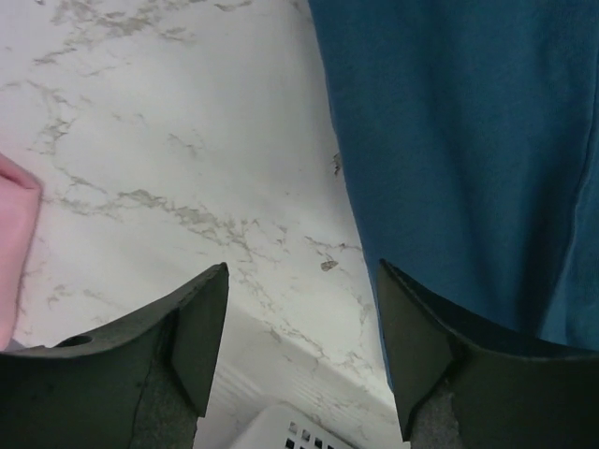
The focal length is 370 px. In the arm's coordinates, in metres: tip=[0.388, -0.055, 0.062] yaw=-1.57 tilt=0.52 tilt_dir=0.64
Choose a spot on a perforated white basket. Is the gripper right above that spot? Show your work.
Perforated white basket: pixel (279, 427)
Spot straight below the gripper: (333, 219)
Gap right in the picture ≈ -0.026 m
Gap up in the picture ≈ -0.151 m
Picture right, in the arm's axes = (cos(yaw), sin(yaw)) = (cos(-1.57), sin(-1.57)) = (0.001, -1.000)
Picture up, in the arm's axes = (-sin(yaw), cos(yaw)) = (1.000, 0.001)
Move = gap right × picture right + gap up × picture up = -0.026 × (0.001, -1.000) + (-0.151) × (1.000, 0.001) = (-0.151, 0.026) m
Target = tip + move = (0.388, -0.055) + (-0.151, 0.026) = (0.237, -0.029) m
Length of the move = √((-0.151)² + 0.026²) = 0.153 m
Lined up (within 0.02 m)? 0.153 ≥ 0.02, so no
